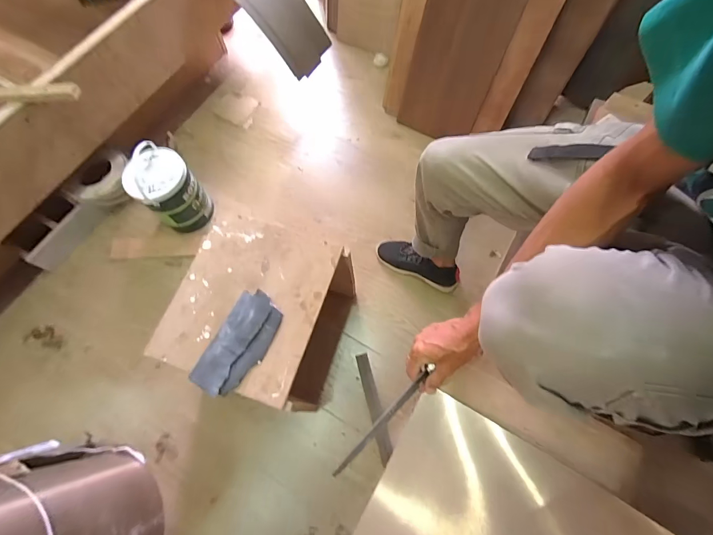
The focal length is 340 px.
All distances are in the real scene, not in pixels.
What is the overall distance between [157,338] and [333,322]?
19.11 inches

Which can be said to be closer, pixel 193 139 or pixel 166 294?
pixel 166 294

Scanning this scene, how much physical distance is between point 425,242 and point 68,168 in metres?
1.071

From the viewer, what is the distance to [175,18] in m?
1.108

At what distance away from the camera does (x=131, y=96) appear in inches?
42.80

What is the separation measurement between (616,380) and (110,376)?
3.967ft

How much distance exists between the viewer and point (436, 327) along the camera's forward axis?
520 millimetres

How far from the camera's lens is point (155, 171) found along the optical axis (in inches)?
38.73

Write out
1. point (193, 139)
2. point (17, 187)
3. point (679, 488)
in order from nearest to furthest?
point (679, 488), point (17, 187), point (193, 139)

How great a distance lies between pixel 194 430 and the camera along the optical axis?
3.050ft

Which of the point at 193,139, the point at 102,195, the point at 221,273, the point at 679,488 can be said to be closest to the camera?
the point at 679,488

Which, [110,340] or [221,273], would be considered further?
[110,340]

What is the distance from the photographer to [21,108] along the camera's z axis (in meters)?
0.827

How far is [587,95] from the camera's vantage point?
47.90 inches

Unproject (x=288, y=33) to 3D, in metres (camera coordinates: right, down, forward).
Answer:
(-0.237, -0.819, 1.184)

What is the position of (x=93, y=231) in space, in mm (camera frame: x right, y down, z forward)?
(-861, -117, 1108)

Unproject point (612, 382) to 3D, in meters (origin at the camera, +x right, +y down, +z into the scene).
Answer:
(0.165, 0.074, 0.218)

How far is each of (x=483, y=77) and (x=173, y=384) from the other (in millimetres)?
1385

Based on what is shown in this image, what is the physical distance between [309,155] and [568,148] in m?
0.958

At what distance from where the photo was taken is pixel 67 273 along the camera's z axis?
108.1 cm

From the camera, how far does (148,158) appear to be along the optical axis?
995 mm

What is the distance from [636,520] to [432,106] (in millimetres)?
1230

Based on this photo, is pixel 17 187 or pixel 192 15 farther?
pixel 192 15
